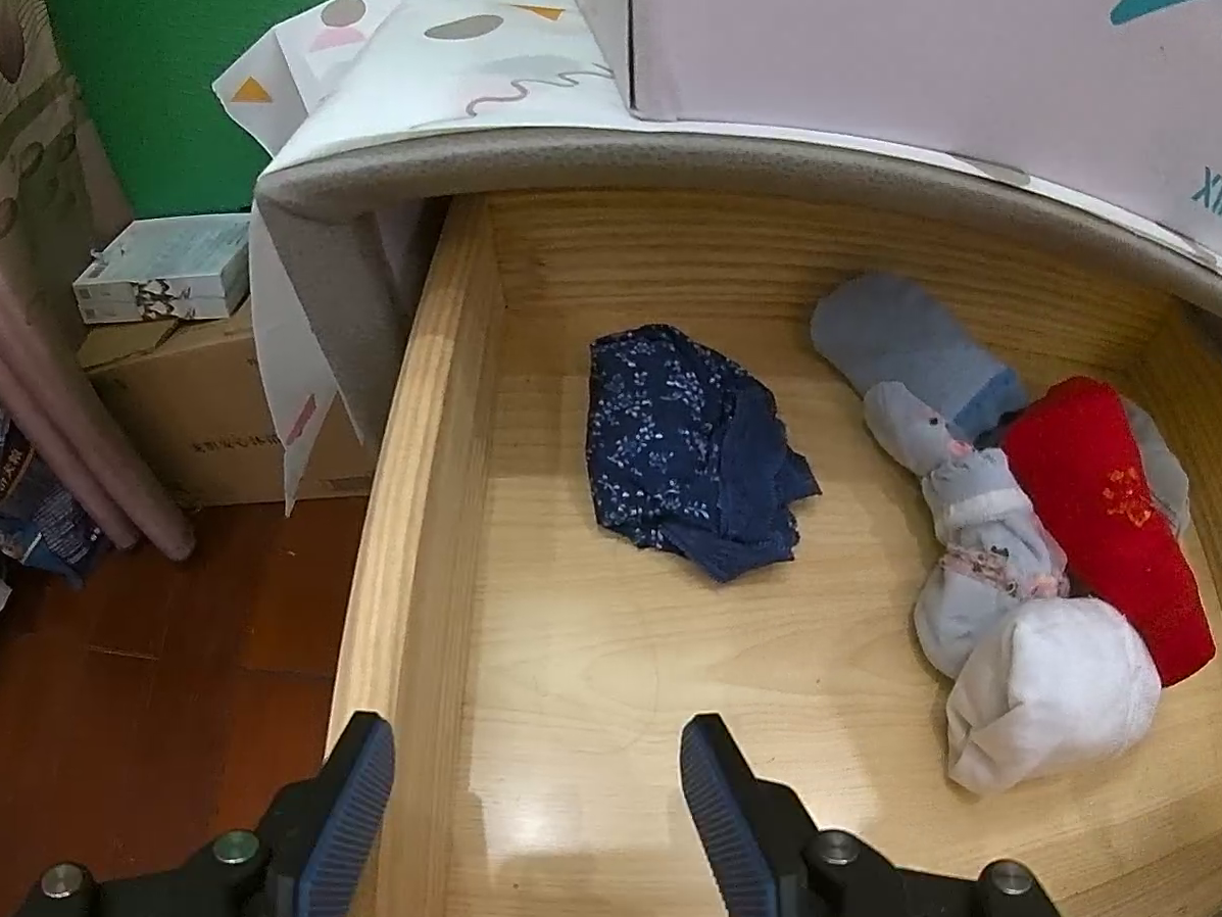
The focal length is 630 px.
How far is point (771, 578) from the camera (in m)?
0.207
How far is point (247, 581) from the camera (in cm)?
57.5
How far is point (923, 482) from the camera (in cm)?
19.3
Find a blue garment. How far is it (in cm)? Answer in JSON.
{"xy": [695, 471], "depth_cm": 20.1}
